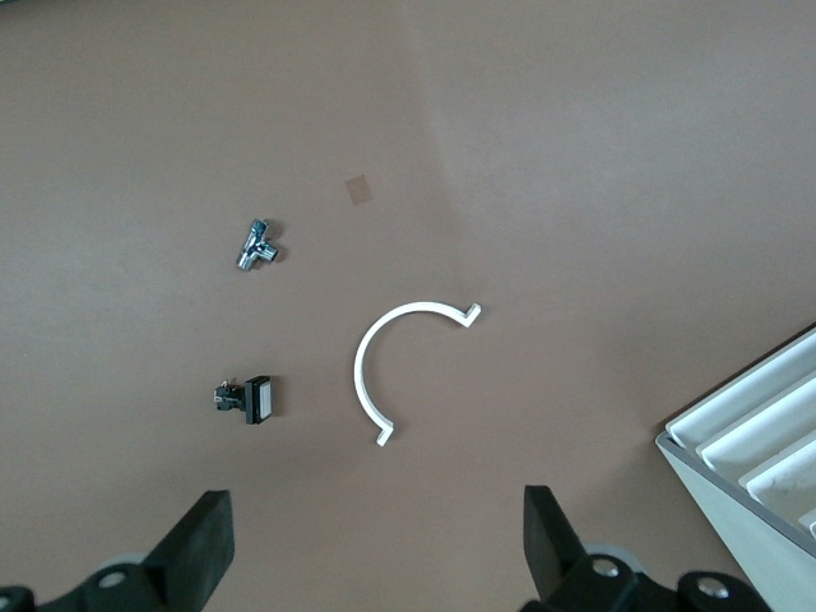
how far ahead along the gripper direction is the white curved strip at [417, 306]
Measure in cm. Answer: About 41 centimetres
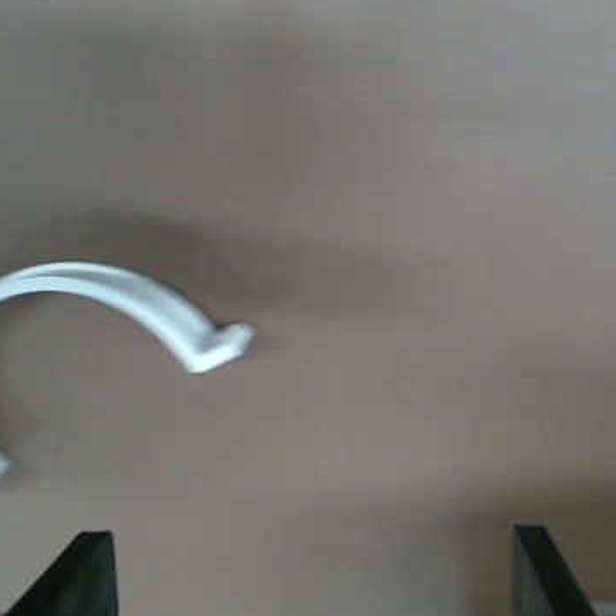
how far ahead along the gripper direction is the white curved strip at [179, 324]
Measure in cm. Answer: About 18 centimetres
